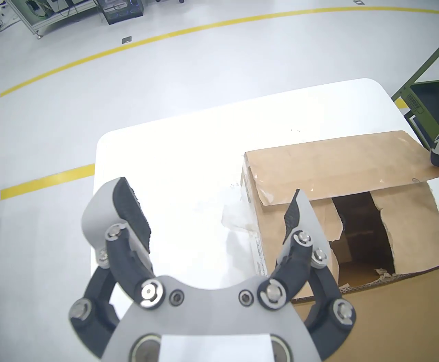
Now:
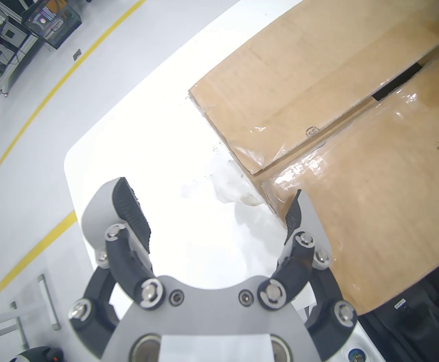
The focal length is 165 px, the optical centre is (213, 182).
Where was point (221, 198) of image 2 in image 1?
[224, 222]
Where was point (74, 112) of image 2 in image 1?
[101, 86]
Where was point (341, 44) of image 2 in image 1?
[332, 173]
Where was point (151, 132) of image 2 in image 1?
[188, 152]
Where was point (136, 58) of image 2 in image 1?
[178, 71]
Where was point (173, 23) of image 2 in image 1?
[221, 59]
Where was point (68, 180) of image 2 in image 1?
[97, 157]
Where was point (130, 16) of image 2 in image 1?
[188, 34]
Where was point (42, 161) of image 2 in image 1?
[47, 114]
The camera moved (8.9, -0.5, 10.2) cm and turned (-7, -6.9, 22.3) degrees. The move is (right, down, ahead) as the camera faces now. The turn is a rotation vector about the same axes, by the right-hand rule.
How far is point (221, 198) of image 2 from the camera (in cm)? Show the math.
Match in image 1: (224, 222)
Lens distortion: small
Corrected for the turn = (224, 222) rotated by (7, 6.9, -22.3) degrees = (254, 191)
Parallax in x = 254 − 221 = 33 px
Pixels from centre = 254 − 213 = 41 px
Depth = (focal length × move right − pixels from centre × move ahead) / parallax = (165 × 8.9 − 41 × 10.2) / 33 = (1468.5 − 418.2) / 33 = 1050.3 / 33 = 31.8 cm
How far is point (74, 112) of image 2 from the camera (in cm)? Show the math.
Match in image 1: (101, 86)
Lens distortion: too large to triangulate
Estimated depth ≈ 142.3 cm
